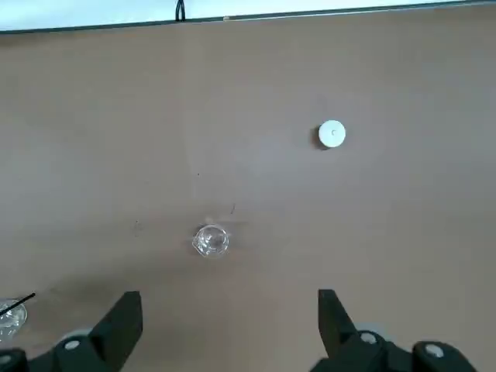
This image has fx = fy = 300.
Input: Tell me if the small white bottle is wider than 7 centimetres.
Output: No.
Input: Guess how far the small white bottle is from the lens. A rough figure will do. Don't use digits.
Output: Fifty-eight centimetres.
